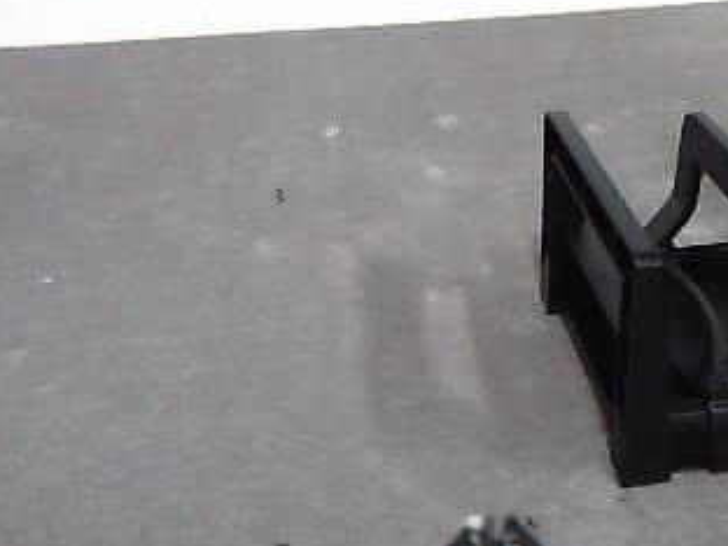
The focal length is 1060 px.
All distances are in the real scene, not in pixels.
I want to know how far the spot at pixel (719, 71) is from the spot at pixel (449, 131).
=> It's about 19.2 cm.
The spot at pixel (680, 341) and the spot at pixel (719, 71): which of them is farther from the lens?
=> The spot at pixel (719, 71).
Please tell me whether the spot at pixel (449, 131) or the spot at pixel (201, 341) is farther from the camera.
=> The spot at pixel (449, 131), by depth.
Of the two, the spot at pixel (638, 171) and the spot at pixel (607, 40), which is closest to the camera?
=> Going with the spot at pixel (638, 171).
